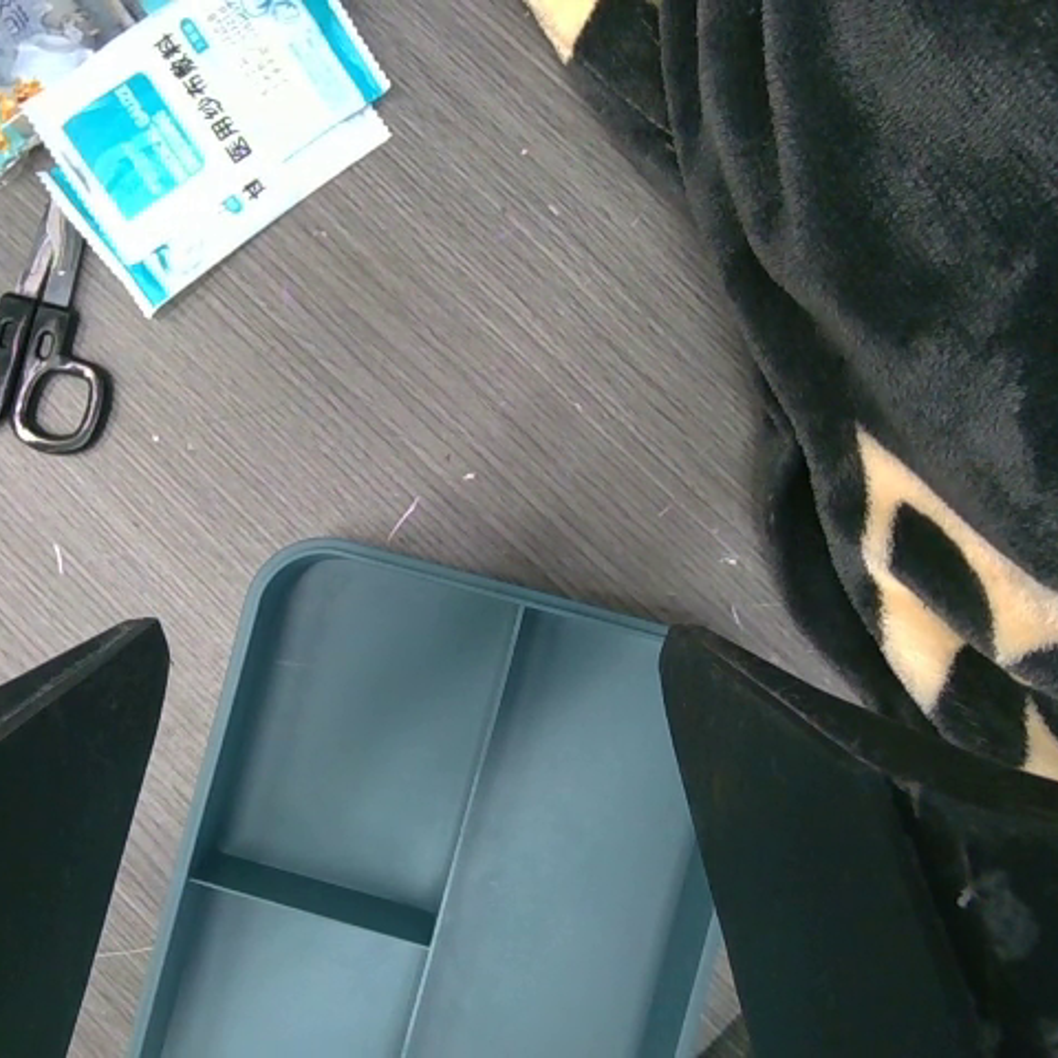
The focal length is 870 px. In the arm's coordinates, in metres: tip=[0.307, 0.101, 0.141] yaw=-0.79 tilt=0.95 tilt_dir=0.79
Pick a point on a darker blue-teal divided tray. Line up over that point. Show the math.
Darker blue-teal divided tray: pixel (441, 858)
Going straight down, the gripper lands at: (420, 627)
Gap right in the picture: about 0.007 m
Gap up in the picture: about -0.074 m
Picture right, in the arm's axes = (cos(yaw), sin(yaw)) = (cos(-0.79), sin(-0.79)) = (0.704, -0.710)
Picture up, in the arm's axes = (-sin(yaw), cos(yaw)) = (0.710, 0.704)
Move = gap right * picture right + gap up * picture up = 0.007 * (0.704, -0.710) + (-0.074) * (0.710, 0.704) = (-0.048, -0.057) m
Target = tip + move = (0.307, 0.101) + (-0.048, -0.057) = (0.259, 0.044) m
Length of the move = sqrt((-0.048)^2 + (-0.057)^2) = 0.075 m
Lined up to begin with (within 0.02 m)? 0.075 >= 0.02, so no
